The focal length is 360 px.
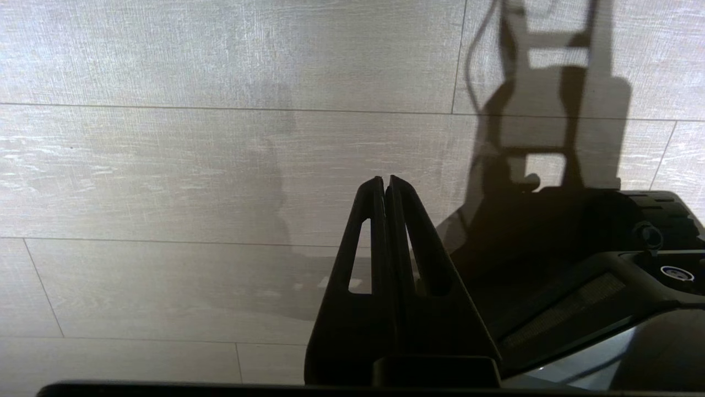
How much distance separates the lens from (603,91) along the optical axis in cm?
43.1

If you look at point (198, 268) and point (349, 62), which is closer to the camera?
point (349, 62)

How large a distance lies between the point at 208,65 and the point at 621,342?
49.0 cm

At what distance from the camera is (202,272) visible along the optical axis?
1.793 feet

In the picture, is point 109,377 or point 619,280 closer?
point 619,280

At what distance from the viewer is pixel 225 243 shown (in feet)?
1.723

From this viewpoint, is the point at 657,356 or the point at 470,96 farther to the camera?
the point at 470,96

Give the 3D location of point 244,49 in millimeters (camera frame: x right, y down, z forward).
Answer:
(-128, -176, 419)

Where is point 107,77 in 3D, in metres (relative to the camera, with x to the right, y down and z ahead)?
(-0.300, -0.150, 0.434)

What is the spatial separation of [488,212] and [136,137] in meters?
0.480

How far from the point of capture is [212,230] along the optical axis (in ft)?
1.693

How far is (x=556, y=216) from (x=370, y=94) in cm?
30.8

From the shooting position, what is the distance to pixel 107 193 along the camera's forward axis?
0.497 metres

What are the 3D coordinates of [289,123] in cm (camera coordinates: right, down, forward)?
(-8.0, -9.8, 45.3)

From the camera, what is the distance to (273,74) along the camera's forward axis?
1.411 ft

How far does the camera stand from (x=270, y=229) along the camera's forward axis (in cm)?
51.4

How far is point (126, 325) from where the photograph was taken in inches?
23.65

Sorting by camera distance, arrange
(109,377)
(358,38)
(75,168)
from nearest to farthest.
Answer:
(358,38), (75,168), (109,377)

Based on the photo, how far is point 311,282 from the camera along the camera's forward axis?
21.64 inches

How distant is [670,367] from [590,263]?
9.4 cm

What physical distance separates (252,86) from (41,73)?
25.8 cm

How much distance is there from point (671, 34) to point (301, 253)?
52.3 cm

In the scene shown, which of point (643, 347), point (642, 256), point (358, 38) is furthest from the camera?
point (358, 38)
